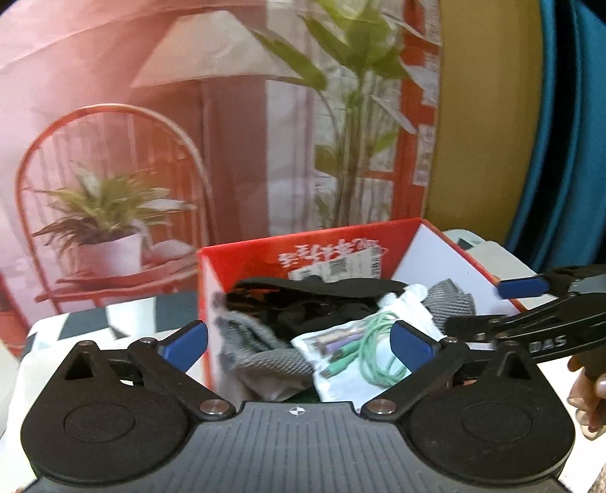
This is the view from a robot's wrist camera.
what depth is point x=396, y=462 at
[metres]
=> 0.041 m
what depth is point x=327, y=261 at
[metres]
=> 0.347 m
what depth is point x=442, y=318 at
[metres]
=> 0.258 m
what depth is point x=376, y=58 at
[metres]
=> 0.428 m
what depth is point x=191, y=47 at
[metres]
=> 0.336 m
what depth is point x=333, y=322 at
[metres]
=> 0.258 m
